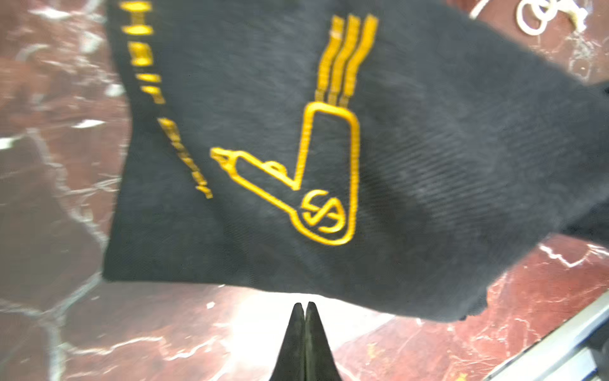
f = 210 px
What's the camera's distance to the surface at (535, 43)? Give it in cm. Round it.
19 cm.
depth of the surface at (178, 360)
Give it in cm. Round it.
15 cm.
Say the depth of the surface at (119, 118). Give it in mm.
142 mm.
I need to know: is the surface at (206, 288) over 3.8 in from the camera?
Yep.
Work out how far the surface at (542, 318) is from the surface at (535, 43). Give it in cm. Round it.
23 cm.
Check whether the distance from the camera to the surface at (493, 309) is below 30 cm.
Yep.
